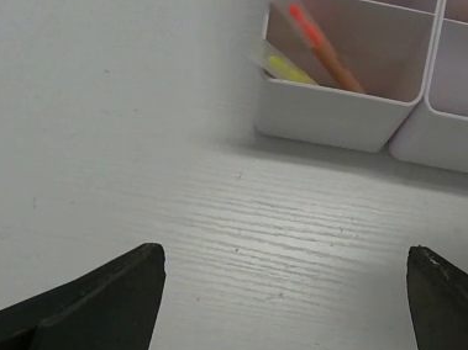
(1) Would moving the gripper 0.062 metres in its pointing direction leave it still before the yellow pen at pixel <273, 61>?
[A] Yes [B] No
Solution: [A]
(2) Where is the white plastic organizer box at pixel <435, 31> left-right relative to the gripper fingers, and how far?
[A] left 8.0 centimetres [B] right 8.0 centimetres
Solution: [B]
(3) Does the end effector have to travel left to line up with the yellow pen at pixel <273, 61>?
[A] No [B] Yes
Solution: [B]
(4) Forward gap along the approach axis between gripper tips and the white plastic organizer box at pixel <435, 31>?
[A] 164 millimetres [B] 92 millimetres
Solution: [A]
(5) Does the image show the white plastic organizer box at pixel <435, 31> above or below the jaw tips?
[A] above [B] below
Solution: [A]
